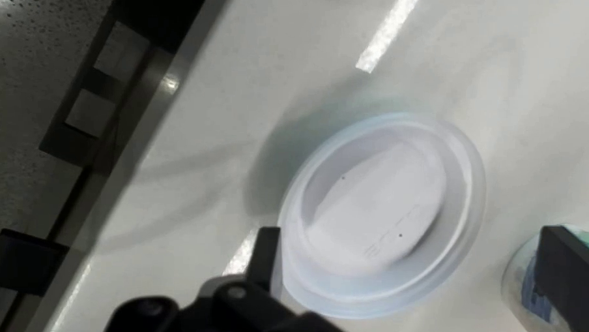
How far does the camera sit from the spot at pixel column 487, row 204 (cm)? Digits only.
22.8
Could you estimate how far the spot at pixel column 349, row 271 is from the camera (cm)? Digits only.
22.0
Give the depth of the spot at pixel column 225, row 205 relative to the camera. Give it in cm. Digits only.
19.0
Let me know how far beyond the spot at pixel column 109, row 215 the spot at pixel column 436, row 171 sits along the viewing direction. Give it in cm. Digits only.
3.1
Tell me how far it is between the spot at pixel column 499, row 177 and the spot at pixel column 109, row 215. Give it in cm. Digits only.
17.1
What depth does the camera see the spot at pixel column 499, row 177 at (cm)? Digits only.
22.3
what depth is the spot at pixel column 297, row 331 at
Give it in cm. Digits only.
9.2
